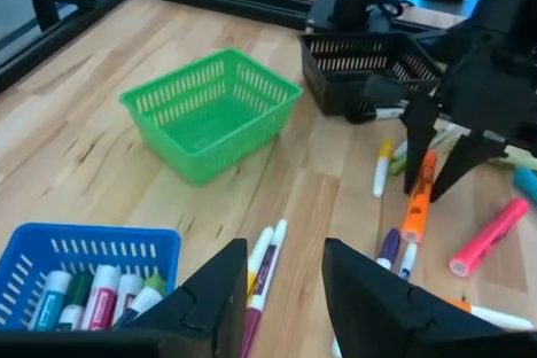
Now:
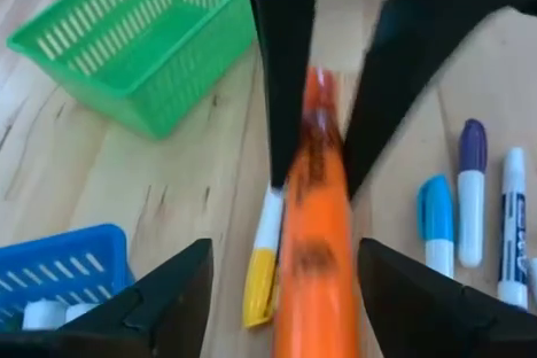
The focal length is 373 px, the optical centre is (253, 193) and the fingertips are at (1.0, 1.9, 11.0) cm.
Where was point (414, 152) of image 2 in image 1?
[356, 239]
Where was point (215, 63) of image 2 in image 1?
[246, 148]
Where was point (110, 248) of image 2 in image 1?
[170, 245]
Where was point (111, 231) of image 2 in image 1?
[174, 235]
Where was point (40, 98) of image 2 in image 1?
[119, 131]
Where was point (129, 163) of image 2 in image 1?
[172, 194]
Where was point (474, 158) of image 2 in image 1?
[388, 252]
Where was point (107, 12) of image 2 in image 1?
[183, 90]
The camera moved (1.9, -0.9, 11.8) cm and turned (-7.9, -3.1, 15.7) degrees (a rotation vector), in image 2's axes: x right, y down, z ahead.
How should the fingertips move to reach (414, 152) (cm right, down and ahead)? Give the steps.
In image 1: (356, 239)
Lens distortion: small
With the camera's turn undone = (356, 239) rotated by (7.9, 3.1, -15.7) degrees = (379, 156)
Shift in x = 379 - 414 = -35 px
Pixels from centre = 379 - 253 = 126 px
Depth = (focal length * move right - pixels from centre * move ahead) / shift = (373 * 1.9 - 126 * 11.8) / (-35) = (708.7 - 1486.8) / (-35) = -778.1 / (-35) = 22.2 cm
Right of the camera = (x - centre x) * depth / focal length = (414 - 253) * 22.2 / 373 = 9.6 cm
Down from the camera = (y - centre y) * depth / focal length = (152 - 193) * 22.2 / 373 = -2.4 cm
Offset = (right, down, depth) - fingertips = (9.6, -2.4, 22.2) - (1.0, 1.9, 11.0) = (8.6, -4.3, 11.2) cm
Between the fingers? no
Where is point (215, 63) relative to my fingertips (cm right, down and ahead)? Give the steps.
In image 1: (246, 148)
Lens distortion: small
With the camera's turn undone = (246, 148) rotated by (7.9, 3.1, -15.7) degrees = (247, 96)
Shift in y = 96 - 63 = 33 px
Pixels from centre = 96 - 193 = -97 px
Depth = (focal length * move down - pixels from centre * move ahead) / shift = (373 * (-0.9) - (-97) * 11.8) / 33 = (-335.7 - (-1144.6)) / 33 = 808.9 / 33 = 24.5 cm
Right of the camera = (x - centre x) * depth / focal length = (215 - 253) * 24.5 / 373 = -2.5 cm
Down from the camera = (y - centre y) * depth / focal length = (63 - 193) * 24.5 / 373 = -8.5 cm
Offset = (right, down, depth) - fingertips = (-2.5, -8.5, 24.5) - (1.0, 1.9, 11.0) = (-3.5, -10.4, 13.5) cm
Between the fingers? no
